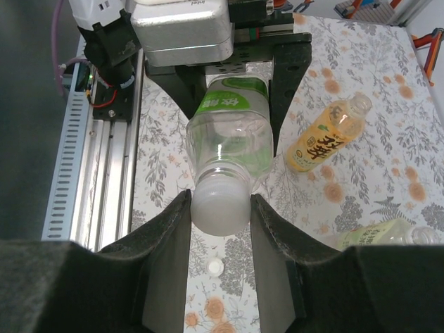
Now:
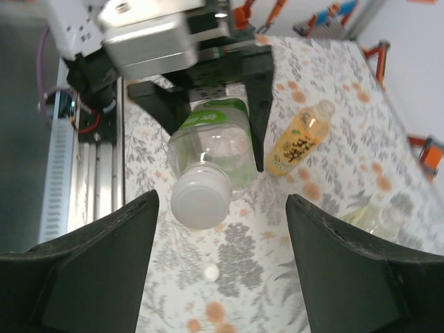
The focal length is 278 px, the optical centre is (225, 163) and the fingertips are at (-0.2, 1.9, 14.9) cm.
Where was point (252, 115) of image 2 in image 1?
[275, 102]
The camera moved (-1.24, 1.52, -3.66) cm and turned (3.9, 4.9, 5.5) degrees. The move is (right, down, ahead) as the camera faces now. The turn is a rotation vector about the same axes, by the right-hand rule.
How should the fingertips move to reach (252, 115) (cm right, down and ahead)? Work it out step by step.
Match in image 1: (275, 102)
Lens distortion: small
Corrected for the turn = (275, 102) rotated by (-3.9, -4.9, -5.5) degrees = (245, 119)
Parallax in x = 245 - 252 = -7 px, too small to triangulate
Depth by eye ≈ 22.3 cm
Right of the camera = (x - centre x) × depth / focal length = (252 - 225) × 22.3 / 278 = 2.2 cm
Down from the camera = (y - centre y) × depth / focal length = (115 - 163) × 22.3 / 278 = -3.9 cm
Offset = (right, down, depth) - fingertips = (2.2, -3.9, 22.3) - (-0.2, 1.9, 14.9) = (2.4, -5.8, 7.4) cm
Between the fingers? no
